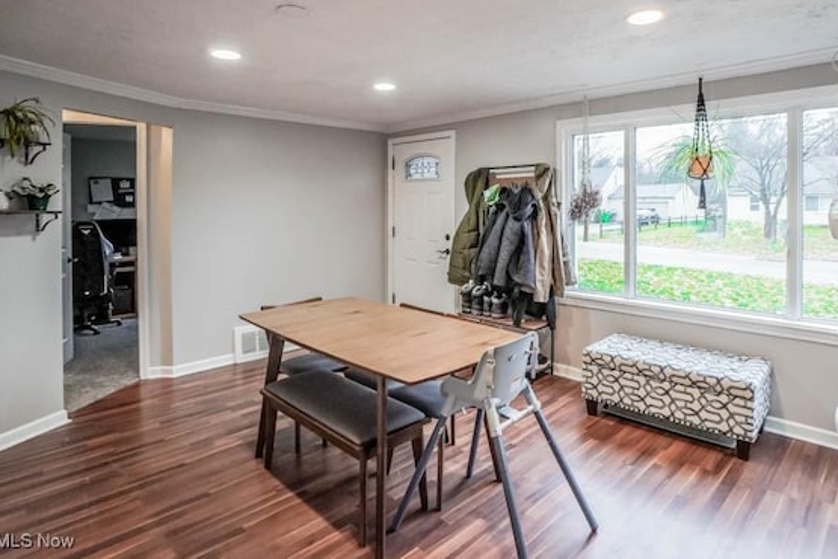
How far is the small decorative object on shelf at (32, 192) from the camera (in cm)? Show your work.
Edge pixels: (12, 185), (55, 195)
Actual size ~ 26.1 cm
Size in pixels = sqrt((55 - 12)**2 + (195 - 185)**2) = 44 px
Focal length ~ 490 px
Distance = focal length * actual size / size in pixels = 490 * 26.1 / 44 = 290.7 cm
